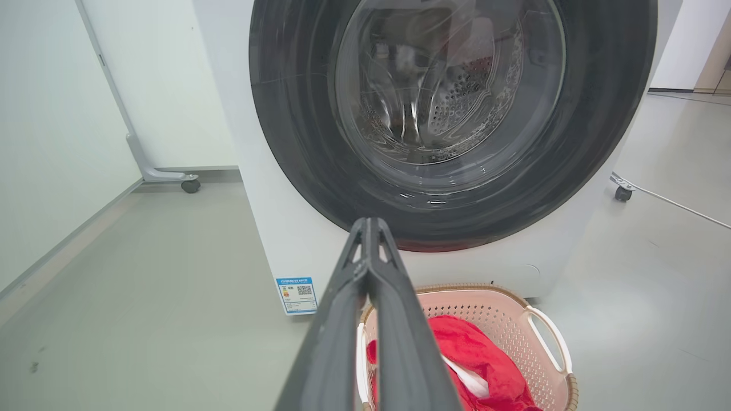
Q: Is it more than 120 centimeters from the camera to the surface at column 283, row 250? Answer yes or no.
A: No.
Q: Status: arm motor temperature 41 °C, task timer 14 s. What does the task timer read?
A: 14 s
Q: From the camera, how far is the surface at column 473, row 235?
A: 46.0 centimeters.
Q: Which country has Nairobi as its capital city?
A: Nairobi is the capital of Kenya.
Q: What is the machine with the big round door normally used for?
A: Washing clothes
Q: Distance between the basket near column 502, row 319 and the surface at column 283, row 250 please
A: 42.5 centimeters.
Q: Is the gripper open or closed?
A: The gripper looks closed, with its finger tips together.
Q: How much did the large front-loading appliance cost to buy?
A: I can't tell its purchase price from the photo.
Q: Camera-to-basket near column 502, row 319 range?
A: 50.7 centimeters.
